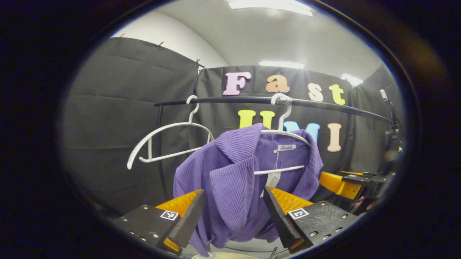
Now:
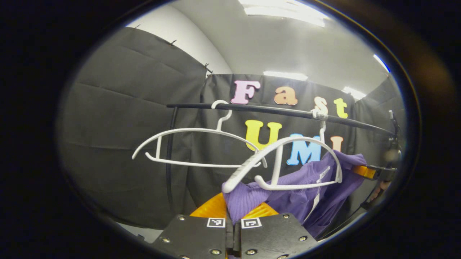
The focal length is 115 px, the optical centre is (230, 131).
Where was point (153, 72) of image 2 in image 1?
[145, 74]
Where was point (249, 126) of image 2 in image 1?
[242, 116]
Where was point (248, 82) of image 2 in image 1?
[238, 73]
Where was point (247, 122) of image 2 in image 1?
[239, 112]
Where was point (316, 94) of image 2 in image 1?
[309, 81]
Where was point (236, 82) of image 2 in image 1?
[227, 74]
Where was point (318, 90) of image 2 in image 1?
[311, 77]
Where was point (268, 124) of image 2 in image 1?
[261, 113]
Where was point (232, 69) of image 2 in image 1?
[227, 61]
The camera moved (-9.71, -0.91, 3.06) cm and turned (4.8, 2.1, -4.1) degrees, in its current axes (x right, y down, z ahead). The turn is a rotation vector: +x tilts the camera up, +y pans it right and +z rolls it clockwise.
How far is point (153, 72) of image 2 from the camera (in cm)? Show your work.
Match in image 1: (145, 74)
Lens distortion: too large to triangulate
Estimated depth ≈ 64.3 cm
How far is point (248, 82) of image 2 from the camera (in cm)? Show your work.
Match in image 1: (238, 73)
Lens distortion: too large to triangulate
Estimated depth ≈ 112.4 cm
